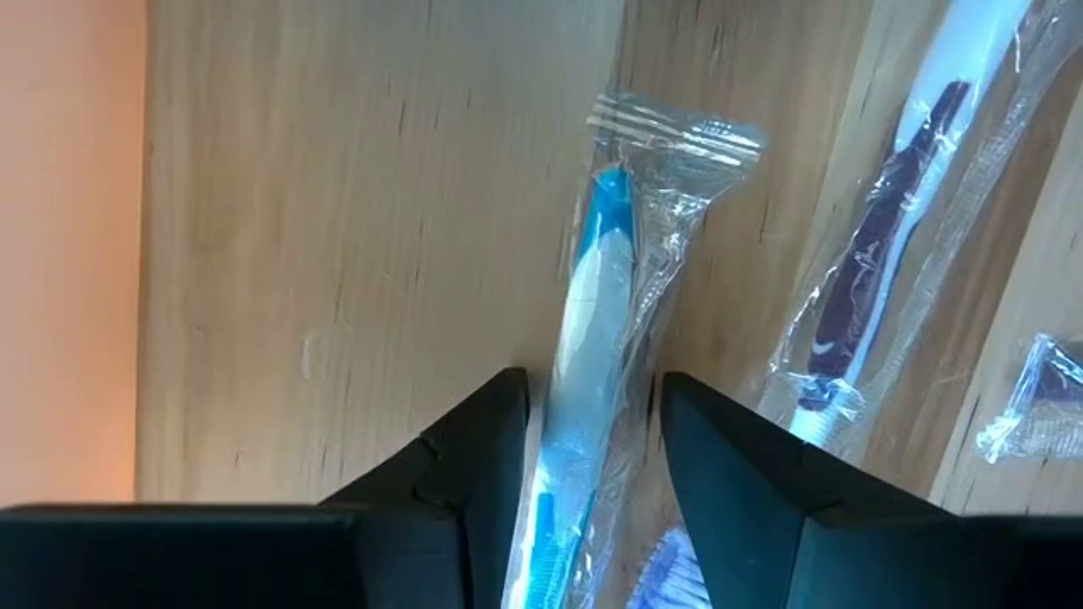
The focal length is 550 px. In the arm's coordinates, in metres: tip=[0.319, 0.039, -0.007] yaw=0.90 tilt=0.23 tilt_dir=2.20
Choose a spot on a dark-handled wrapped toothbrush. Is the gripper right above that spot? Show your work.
Dark-handled wrapped toothbrush: pixel (880, 254)
Going straight down, the gripper lands at: (595, 405)
Gap right in the image ≈ 0.045 m
Gap up in the image ≈ 0.030 m
Image right, in the arm's axes = (cos(yaw), sin(yaw)) = (cos(0.90), sin(0.90)) = (0.622, 0.783)
Image up, in the arm's axes = (-sin(yaw), cos(yaw)) = (-0.783, 0.622)
Move = gap right × image right + gap up × image up = 0.045 × (0.622, 0.783) + 0.030 × (-0.783, 0.622) = (0.004, 0.054) m
New position = tip + move = (0.319, 0.039) + (0.004, 0.054) = (0.323, 0.093) m
Distance to move = √(0.004² + 0.054²) = 0.054 m
Lined up (within 0.02 m)? 0.054 ≥ 0.02, so no
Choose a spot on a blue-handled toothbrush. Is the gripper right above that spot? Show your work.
Blue-handled toothbrush: pixel (582, 322)
Going straight down, the gripper lands at: (595, 405)
Gap right in the image ≈ -0.004 m
Gap up in the image ≈ 0.018 m
Image right, in the arm's axes = (cos(yaw), sin(yaw)) = (cos(0.90), sin(0.90)) = (0.622, 0.783)
Image up, in the arm's axes = (-sin(yaw), cos(yaw)) = (-0.783, 0.622)
Move = gap right × image right + gap up × image up = -0.004 × (0.622, 0.783) + 0.018 × (-0.783, 0.622) = (-0.017, 0.008) m
New position = tip + move = (0.319, 0.039) + (-0.017, 0.008) = (0.302, 0.047) m
Distance to move = √((-0.017)² + 0.008²) = 0.019 m
Lined up (within 0.02 m)? 0.019 < 0.02, so yes
